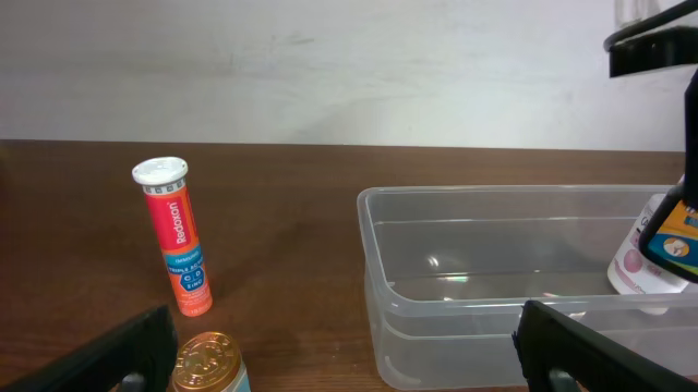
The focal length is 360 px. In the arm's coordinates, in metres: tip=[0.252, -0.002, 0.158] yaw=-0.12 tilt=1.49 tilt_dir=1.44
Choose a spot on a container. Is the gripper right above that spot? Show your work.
Container: at (179, 250)
Spot straight below the gripper: below the picture
Offset right in the picture ≈ -0.124 m
Offset up in the picture ≈ 0.143 m
Picture right, in the arm's axes = (cos(yaw), sin(yaw)) = (cos(-0.12), sin(-0.12)) = (0.993, -0.120)
Picture up, in the arm's axes = (-sin(yaw), cos(yaw)) = (0.120, 0.993)
Move = offset right × picture right + offset up × picture up = -0.124 × (0.993, -0.120) + 0.143 × (0.120, 0.993) = (-0.106, 0.157) m
Target = tip + move = (0.252, -0.002) + (-0.106, 0.157) = (0.146, 0.155) m
Distance to move = √((-0.106)² + 0.157²) = 0.189 m
Lined up (within 0.02 m)? 0.189 ≥ 0.02, so no
